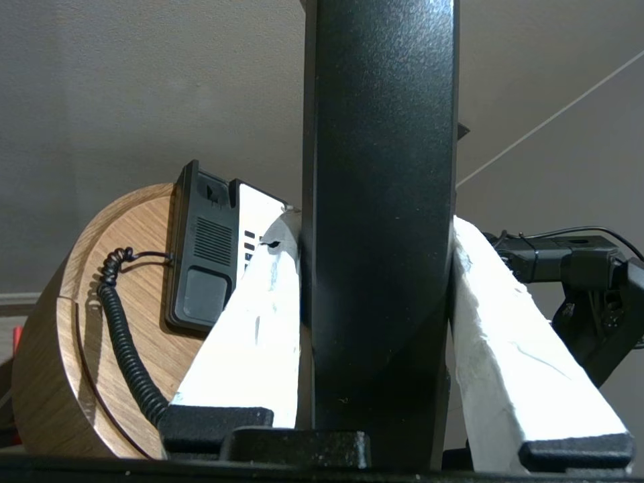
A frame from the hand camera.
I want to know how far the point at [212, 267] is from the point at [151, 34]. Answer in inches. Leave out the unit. 10.1
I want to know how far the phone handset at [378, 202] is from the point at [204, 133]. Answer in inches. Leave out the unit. 22.9
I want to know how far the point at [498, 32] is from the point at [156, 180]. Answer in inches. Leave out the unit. 22.7
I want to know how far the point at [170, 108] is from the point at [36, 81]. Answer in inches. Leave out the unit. 5.7
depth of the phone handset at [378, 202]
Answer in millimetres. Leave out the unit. 95
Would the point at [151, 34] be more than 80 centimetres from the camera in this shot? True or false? False
